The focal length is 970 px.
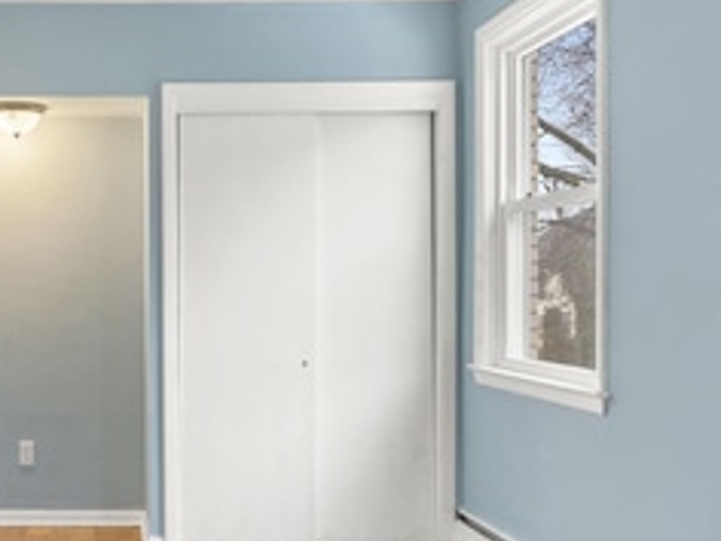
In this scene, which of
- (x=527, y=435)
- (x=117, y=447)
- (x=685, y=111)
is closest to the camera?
(x=685, y=111)

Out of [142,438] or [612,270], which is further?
[142,438]

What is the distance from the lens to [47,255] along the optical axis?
468cm

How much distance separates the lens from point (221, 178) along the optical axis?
428 centimetres

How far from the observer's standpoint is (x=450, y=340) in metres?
4.45

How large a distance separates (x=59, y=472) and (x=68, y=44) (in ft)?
6.91

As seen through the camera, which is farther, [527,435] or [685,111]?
[527,435]

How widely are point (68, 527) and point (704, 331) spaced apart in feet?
10.2

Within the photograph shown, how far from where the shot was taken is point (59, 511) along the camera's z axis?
4651 millimetres

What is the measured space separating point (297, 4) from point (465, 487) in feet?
7.39

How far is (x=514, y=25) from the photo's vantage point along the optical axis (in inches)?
157

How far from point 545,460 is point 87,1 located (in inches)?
105

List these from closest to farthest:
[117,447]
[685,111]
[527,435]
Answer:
[685,111] → [527,435] → [117,447]

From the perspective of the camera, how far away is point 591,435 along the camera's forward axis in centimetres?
335

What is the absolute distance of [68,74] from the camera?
4144 millimetres

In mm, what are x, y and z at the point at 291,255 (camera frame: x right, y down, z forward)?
(-322, -66, 4339)

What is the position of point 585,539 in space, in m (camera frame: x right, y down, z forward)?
(0.71, 0.89, 3.38)

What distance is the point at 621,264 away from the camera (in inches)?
125

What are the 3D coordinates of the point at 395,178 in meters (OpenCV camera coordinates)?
(0.13, -0.41, 4.47)

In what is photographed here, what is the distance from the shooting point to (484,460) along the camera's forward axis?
13.8 feet

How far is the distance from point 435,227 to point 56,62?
184 cm

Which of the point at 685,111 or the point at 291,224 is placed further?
the point at 291,224

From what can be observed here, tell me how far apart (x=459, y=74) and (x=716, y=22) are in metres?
1.82
